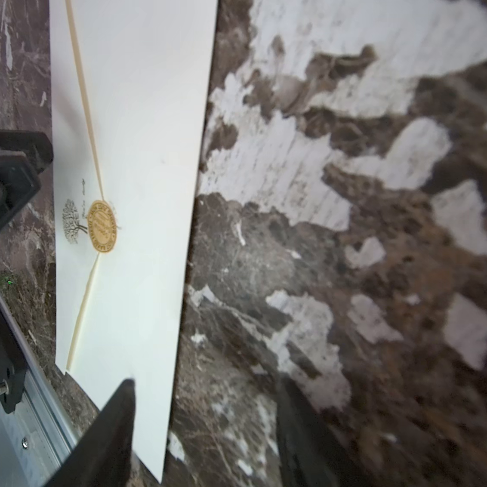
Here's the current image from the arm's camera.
the envelope lateral displacement from the jaws: Left by 0.031 m.
the round gold seal lateral side vs the fingertips: Left.
vertical aim offset for the round gold seal, gripper frame: Up by 0.027 m.
the envelope along-axis distance ahead of gripper: 0.080 m.
the envelope above/below tool axis (wrist cam): Up by 0.106 m.
fingertip plane to the round gold seal: 0.076 m.
